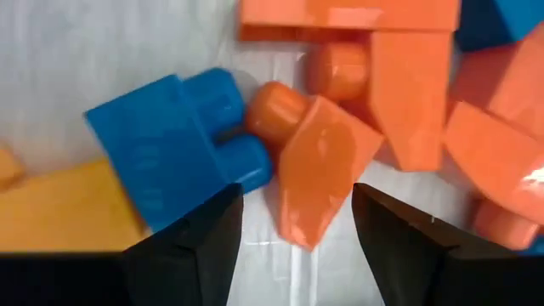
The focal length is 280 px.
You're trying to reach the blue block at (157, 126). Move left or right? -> Left.
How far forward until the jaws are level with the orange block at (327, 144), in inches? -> Roughly 0.8 inches.
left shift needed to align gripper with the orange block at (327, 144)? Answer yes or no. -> no
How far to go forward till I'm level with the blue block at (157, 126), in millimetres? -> Around 10 millimetres forward.
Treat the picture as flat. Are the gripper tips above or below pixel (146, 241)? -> The gripper tips appear above pixel (146, 241) in the picture.
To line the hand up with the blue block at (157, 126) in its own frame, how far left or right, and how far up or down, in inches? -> Go 2.2 inches left and 1.1 inches up.
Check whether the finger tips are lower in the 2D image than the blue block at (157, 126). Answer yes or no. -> Yes.
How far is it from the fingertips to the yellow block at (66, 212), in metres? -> Approximately 0.093 metres.
